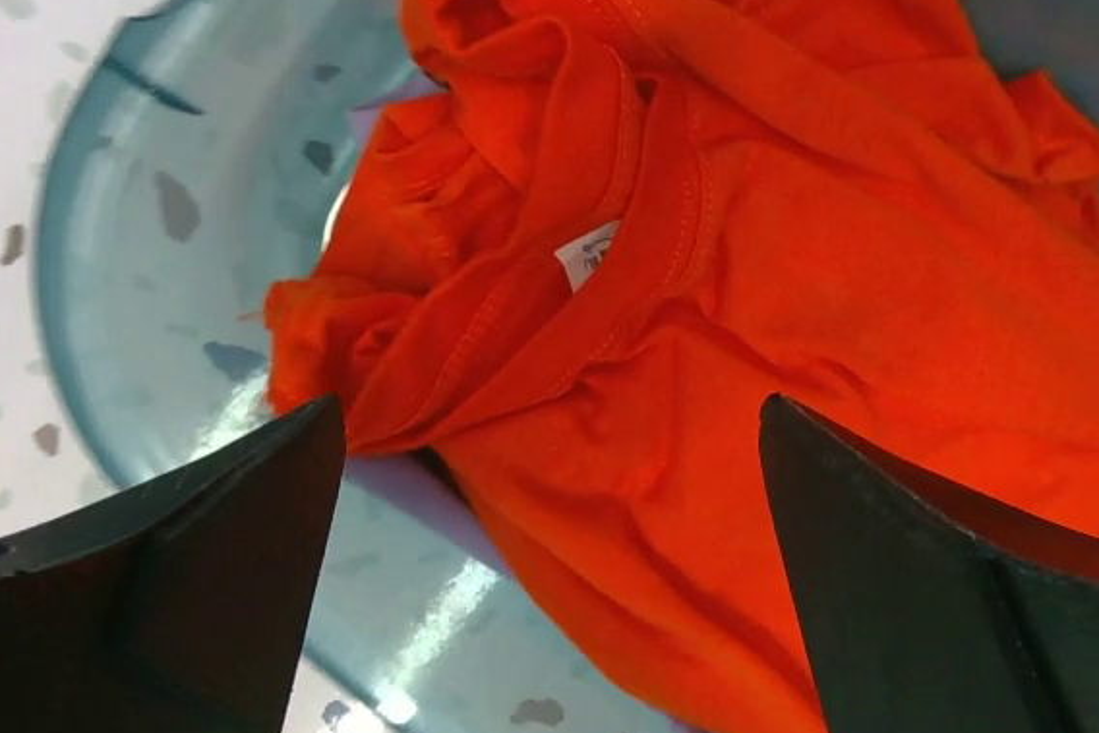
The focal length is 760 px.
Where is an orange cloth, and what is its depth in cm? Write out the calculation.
Pixel: (861, 234)
Edges: (455, 472), (992, 73)
Size in the image = √((992 - 455)² + (472 - 73)²) = 669 px
Actual size ≈ 18.1 cm
Depth = focal length · actual size / size in the image = 760 · 18.1 / 669 = 20.6 cm
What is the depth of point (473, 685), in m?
0.28
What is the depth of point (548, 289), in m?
0.20
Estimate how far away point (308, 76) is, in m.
0.23
